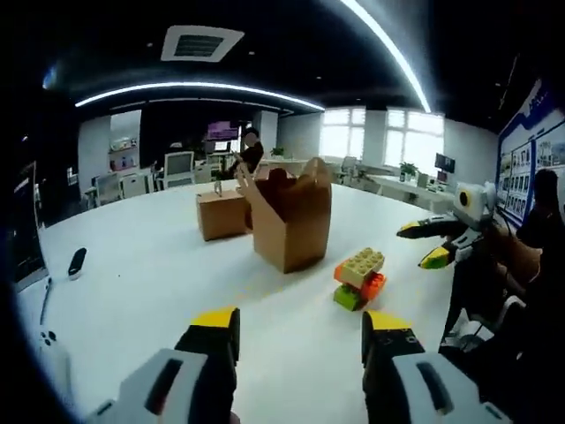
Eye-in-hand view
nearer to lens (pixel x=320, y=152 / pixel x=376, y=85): Pixel x=376, y=85.
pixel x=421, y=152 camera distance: 3.50 m.
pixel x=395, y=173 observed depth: 4.02 m.
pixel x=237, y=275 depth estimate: 0.27 m.
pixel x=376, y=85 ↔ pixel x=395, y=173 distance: 2.20 m.
